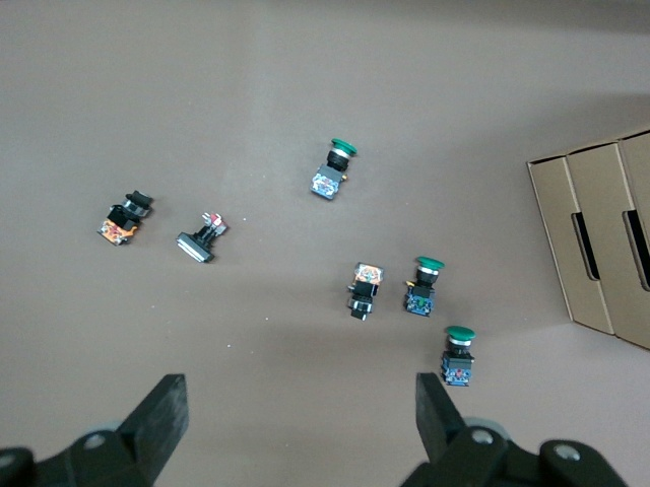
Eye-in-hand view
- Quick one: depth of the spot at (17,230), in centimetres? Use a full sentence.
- In this image, the depth of the spot at (17,230) is roughly 54.8 centimetres.
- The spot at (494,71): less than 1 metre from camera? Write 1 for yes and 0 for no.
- 1
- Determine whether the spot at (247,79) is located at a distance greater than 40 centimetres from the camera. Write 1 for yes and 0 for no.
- 1
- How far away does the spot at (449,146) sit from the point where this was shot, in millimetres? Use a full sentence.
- The camera is separated from the spot at (449,146) by 552 millimetres.
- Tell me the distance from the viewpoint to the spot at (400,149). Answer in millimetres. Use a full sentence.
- In camera coordinates, the spot at (400,149) has a depth of 551 millimetres.
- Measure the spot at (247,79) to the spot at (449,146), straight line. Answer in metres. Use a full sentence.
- The spot at (247,79) and the spot at (449,146) sit about 0.297 metres from each other.
